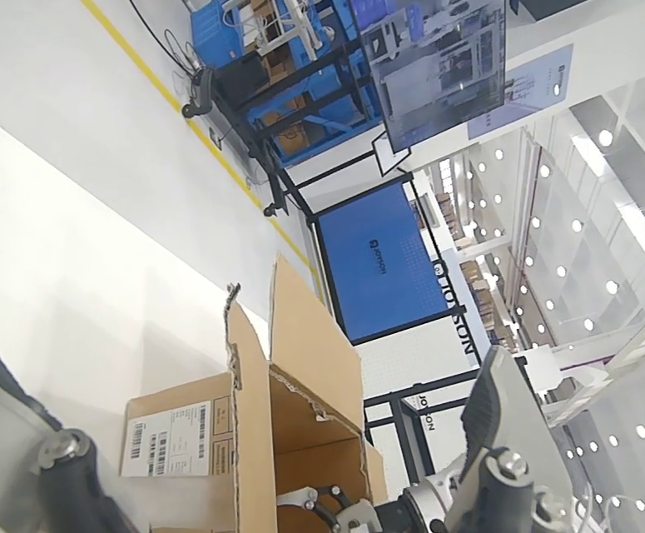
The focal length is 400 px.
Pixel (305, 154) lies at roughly 3.72 metres from the camera.
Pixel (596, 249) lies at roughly 5.49 metres from the camera.
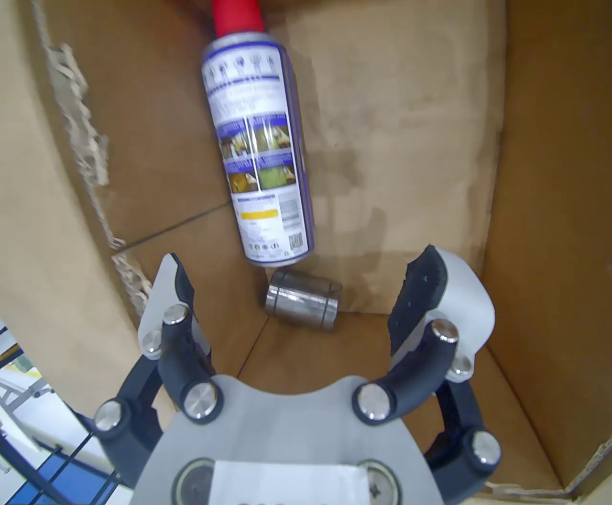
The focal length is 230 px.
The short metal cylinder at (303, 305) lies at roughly 0.21 metres from the camera.
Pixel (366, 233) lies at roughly 0.22 metres from the camera.
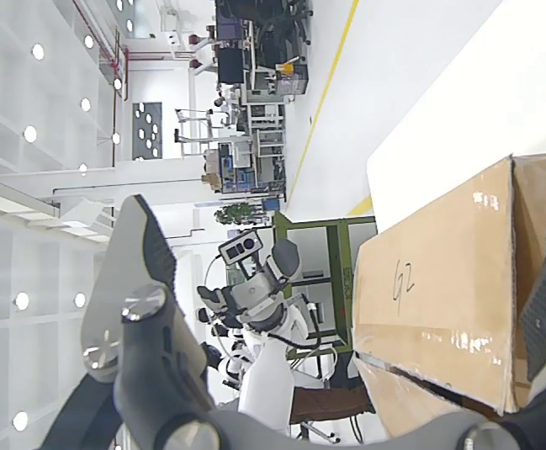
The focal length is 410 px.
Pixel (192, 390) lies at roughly 0.08 metres from the camera.
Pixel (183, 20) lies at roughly 6.44 metres from the camera.
